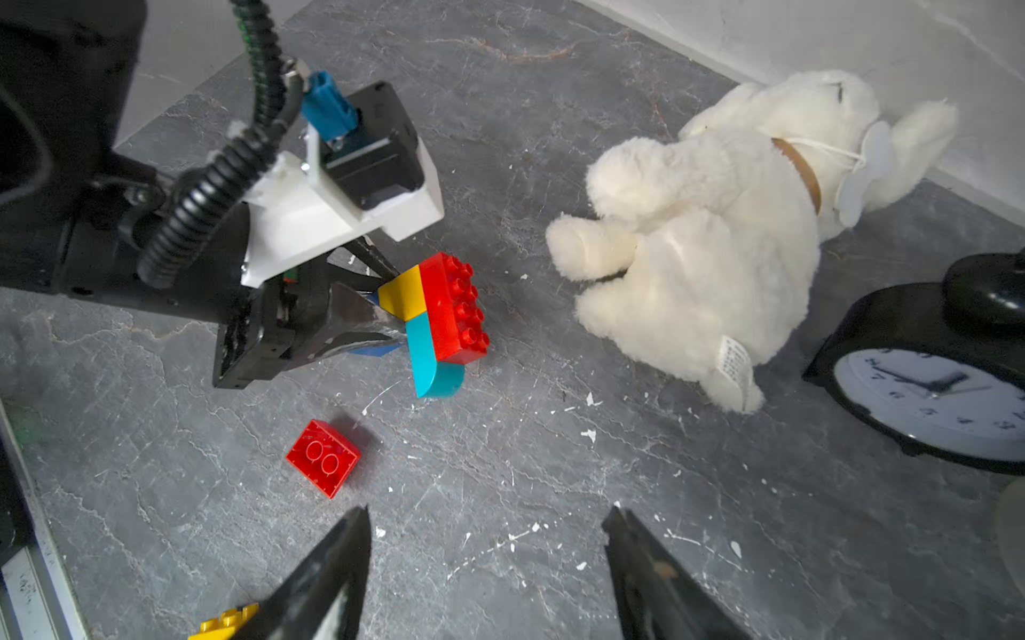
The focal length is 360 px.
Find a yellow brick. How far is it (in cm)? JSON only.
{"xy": [400, 296], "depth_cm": 22.8}
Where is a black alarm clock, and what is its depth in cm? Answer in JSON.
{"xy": [920, 363], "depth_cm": 19.6}
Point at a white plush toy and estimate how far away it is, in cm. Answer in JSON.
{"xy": [710, 225], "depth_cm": 18.1}
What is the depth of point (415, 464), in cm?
27.3
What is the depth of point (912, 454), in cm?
23.6
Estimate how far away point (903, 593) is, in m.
0.219
